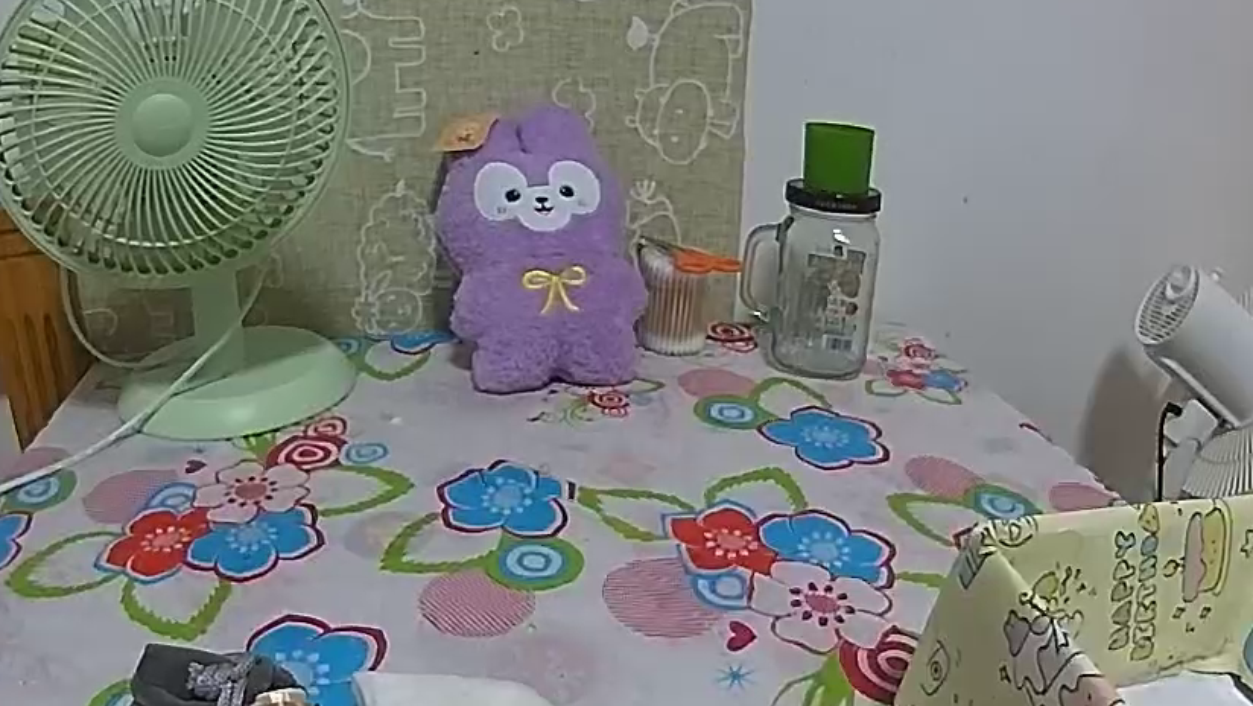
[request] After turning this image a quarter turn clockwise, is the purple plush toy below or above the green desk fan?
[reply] below
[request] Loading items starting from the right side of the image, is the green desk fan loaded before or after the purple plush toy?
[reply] after
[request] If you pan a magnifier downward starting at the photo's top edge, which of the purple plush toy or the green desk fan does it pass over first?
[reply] the green desk fan
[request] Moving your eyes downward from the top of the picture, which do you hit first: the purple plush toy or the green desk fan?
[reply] the green desk fan
